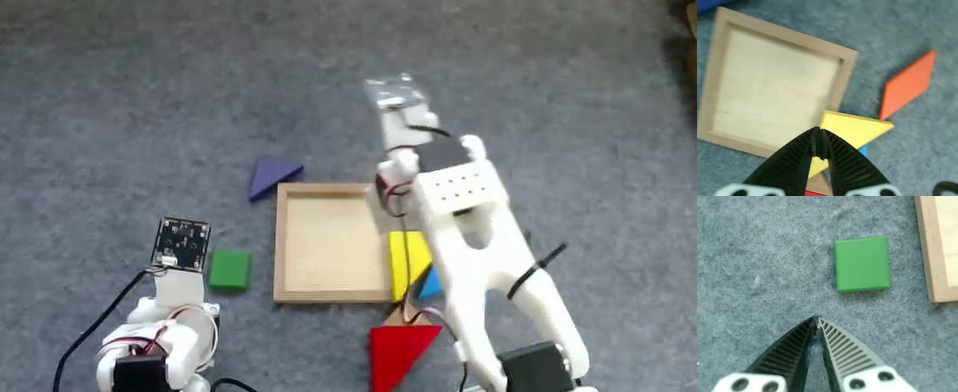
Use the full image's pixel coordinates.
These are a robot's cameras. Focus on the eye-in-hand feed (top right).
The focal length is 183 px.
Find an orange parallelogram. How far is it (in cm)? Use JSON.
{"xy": [907, 83], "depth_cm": 16.0}
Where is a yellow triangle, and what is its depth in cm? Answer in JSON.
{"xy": [855, 128], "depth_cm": 16.6}
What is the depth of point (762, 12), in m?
0.158
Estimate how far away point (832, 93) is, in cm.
16.6
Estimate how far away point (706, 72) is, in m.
0.170
